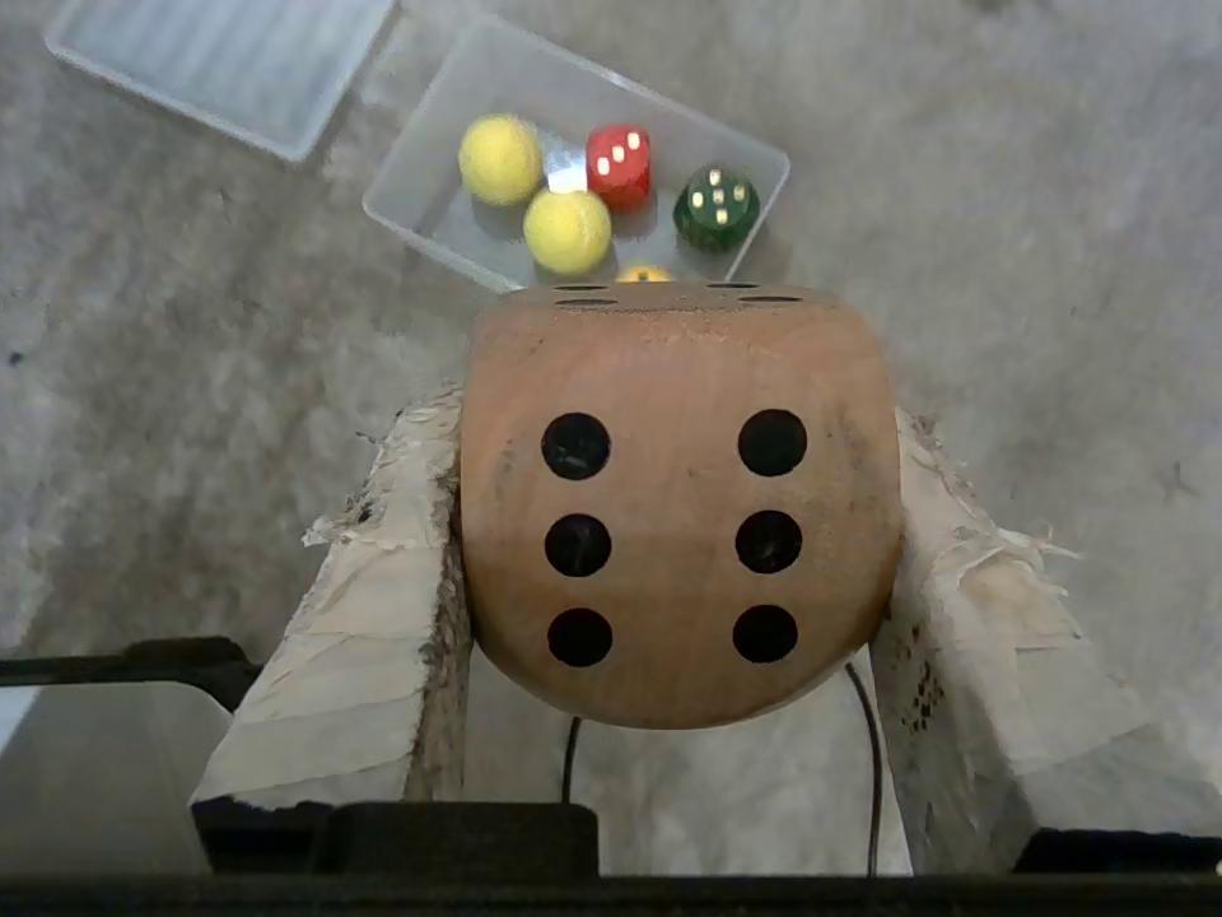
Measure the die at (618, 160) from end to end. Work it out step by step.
True size ≈ 6.3 cm
Edges: (618, 124), (618, 212)
Apparent size = 212 − 124 = 88 px
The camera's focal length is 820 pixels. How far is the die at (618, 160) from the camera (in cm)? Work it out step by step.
Depth = focal length × true size / apparent size = 820 × 6.3 / 88 = 58.7 cm
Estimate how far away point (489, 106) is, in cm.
66.4
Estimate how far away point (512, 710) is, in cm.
61.3
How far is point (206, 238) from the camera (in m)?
0.683
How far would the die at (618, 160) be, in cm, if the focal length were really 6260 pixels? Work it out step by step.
Depth = focal length × true size / apparent size = 6260 × 6.3 / 88 = 448.2 cm
